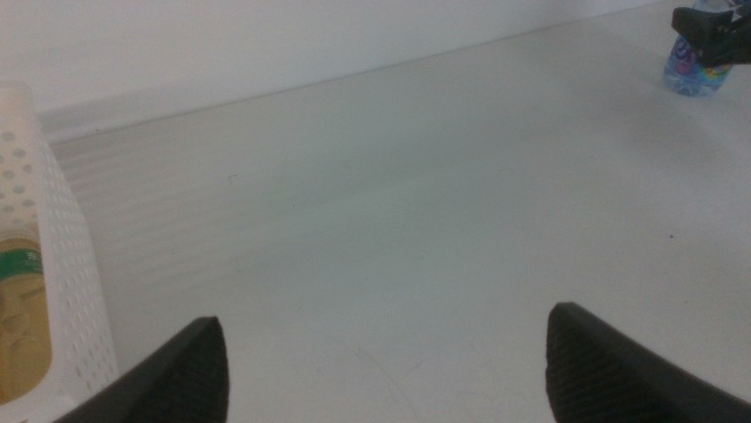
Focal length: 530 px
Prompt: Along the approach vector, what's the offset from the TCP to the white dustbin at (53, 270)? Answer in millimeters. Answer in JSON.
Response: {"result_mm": 164}

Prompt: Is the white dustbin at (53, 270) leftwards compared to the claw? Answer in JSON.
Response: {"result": true}

